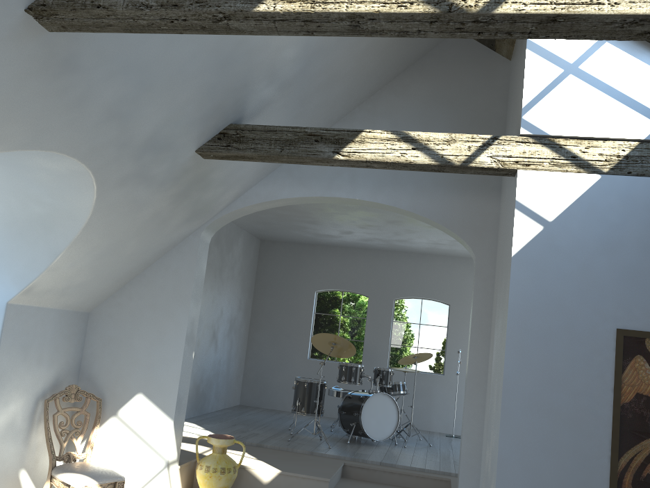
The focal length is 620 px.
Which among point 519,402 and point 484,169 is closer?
point 519,402

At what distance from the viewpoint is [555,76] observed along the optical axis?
4.25 metres

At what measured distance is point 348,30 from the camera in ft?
8.53

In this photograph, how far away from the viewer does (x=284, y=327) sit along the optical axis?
35.6 ft

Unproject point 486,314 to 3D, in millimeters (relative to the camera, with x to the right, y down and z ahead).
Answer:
(1389, 607, 5291)

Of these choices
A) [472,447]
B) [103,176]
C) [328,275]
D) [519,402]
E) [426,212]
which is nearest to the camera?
[519,402]

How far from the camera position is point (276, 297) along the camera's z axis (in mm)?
10971

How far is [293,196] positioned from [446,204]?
1410 mm

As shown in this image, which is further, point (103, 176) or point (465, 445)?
point (465, 445)

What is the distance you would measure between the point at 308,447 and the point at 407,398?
3307 millimetres

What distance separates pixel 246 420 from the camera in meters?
8.95

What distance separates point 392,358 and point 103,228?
6.76 meters

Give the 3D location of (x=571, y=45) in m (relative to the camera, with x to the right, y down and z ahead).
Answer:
(1.70, -1.37, 4.27)

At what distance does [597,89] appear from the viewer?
165 inches

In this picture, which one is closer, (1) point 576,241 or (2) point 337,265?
(1) point 576,241

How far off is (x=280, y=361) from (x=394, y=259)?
267 cm

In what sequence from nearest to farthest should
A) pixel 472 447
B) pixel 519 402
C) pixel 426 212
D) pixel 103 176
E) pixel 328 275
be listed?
pixel 519 402 < pixel 103 176 < pixel 472 447 < pixel 426 212 < pixel 328 275

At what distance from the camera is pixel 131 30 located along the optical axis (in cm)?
282

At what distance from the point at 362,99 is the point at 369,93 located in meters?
0.09

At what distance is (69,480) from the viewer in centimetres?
498

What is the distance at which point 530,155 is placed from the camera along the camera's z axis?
421 cm

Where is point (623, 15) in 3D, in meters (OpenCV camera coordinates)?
(1.09, -0.83, 2.27)

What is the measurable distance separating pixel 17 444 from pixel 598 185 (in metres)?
4.91
